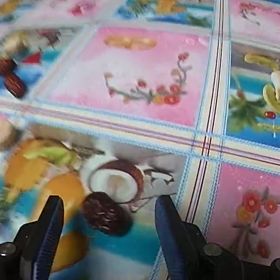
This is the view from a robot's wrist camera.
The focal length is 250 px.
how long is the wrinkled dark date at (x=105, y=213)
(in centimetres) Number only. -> 2.9
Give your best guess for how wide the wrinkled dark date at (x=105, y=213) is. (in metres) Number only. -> 0.019
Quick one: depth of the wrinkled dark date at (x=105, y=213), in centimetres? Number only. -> 12.5
